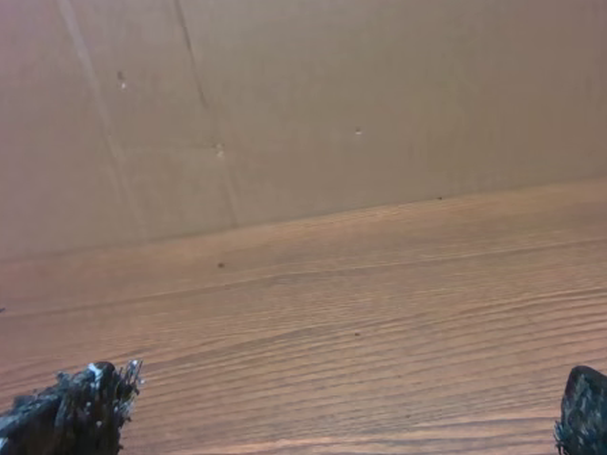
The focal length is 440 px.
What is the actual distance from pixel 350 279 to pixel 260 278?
0.352 ft

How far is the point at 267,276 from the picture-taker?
514mm

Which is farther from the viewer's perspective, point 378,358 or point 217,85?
point 217,85

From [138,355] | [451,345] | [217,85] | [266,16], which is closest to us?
[451,345]

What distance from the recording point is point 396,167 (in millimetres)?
604

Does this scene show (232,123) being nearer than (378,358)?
No

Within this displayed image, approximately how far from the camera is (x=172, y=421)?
0.346 metres

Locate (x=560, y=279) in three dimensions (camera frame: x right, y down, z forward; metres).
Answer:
(0.244, 0.050, 0.394)

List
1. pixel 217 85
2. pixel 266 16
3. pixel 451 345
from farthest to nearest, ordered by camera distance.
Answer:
pixel 217 85 → pixel 266 16 → pixel 451 345

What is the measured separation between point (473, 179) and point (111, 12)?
1.676 ft

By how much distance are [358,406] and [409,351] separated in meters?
0.067

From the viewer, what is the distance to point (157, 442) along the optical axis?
0.331 metres

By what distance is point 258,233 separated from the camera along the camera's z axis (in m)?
0.626

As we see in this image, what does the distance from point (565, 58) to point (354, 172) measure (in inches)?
12.13

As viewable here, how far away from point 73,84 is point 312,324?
0.448 m

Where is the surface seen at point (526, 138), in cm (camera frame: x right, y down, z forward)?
(30.4, -12.1, 56.9)

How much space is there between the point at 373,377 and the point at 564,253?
0.250 meters

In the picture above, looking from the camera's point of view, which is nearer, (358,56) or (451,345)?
(451,345)

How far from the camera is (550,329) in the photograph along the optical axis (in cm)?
34.0

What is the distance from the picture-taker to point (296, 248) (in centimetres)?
56.3

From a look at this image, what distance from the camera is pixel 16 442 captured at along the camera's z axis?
68mm

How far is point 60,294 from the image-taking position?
22.76 inches

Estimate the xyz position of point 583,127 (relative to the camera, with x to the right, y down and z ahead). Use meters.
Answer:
(0.379, -0.135, 0.555)
